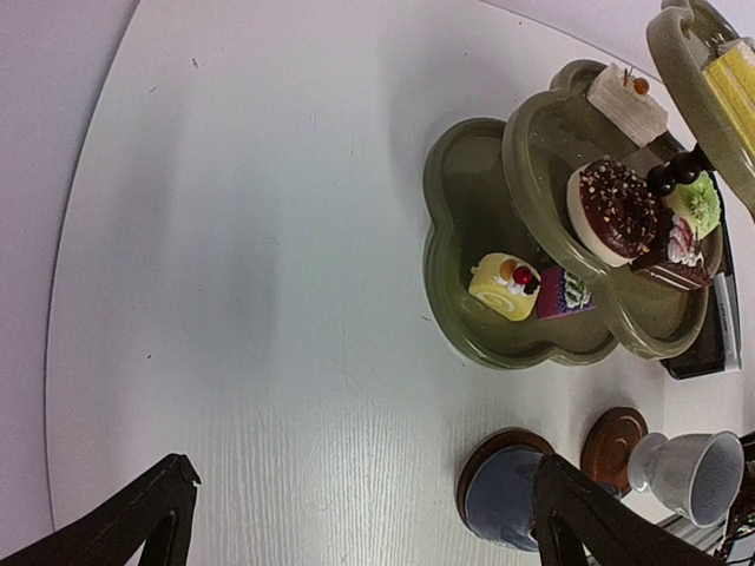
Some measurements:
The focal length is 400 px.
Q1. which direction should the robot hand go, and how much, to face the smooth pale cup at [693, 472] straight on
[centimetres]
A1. 26.2 cm right, then 14.9 cm down.

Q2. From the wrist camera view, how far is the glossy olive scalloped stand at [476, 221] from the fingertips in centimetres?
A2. Approximately 30.9 cm.

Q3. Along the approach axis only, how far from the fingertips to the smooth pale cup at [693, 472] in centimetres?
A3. Approximately 7.3 cm.

